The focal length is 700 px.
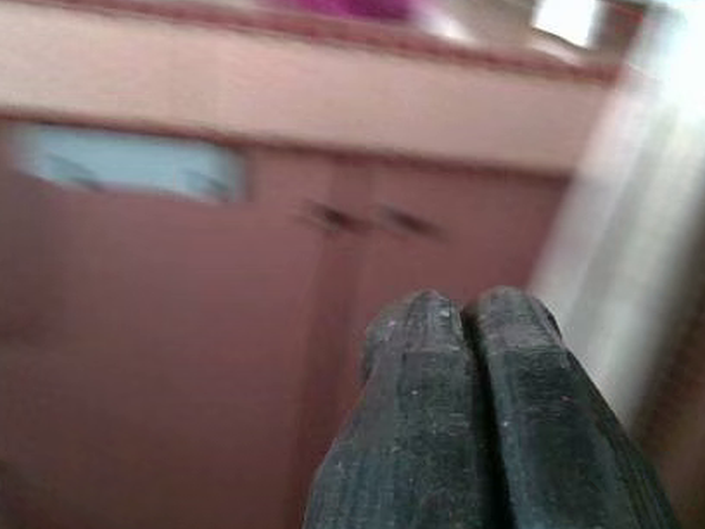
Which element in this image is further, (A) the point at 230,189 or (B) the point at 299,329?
(B) the point at 299,329

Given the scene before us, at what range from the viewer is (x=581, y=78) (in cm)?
46.1

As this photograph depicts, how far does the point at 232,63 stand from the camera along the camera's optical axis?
0.433m

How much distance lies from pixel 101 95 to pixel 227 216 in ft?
0.454

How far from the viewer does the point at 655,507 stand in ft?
0.192

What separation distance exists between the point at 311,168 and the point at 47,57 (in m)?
0.186

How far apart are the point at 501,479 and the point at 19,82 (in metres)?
0.440

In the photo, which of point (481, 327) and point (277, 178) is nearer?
point (481, 327)

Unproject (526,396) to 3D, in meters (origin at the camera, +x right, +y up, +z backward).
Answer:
(0.017, -0.013, -0.067)

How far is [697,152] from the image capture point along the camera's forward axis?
45.8cm

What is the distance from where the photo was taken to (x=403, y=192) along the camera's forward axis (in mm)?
534

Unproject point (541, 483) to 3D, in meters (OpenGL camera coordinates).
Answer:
(0.016, -0.019, -0.058)

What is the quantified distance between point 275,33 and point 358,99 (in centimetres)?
6.5

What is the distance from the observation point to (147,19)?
41.8cm

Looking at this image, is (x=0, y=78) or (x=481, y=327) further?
(x=0, y=78)

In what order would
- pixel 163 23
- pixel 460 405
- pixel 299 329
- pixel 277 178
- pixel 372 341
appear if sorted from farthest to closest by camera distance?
pixel 299 329 > pixel 277 178 > pixel 163 23 > pixel 372 341 > pixel 460 405

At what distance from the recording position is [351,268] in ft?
1.902

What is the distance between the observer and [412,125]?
1.508 feet

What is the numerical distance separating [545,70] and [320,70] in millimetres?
150

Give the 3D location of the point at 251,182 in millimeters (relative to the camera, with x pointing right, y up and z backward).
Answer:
(-75, 62, -523)

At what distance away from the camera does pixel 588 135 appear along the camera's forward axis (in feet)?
1.555

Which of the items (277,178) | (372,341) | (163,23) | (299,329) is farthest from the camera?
(299,329)
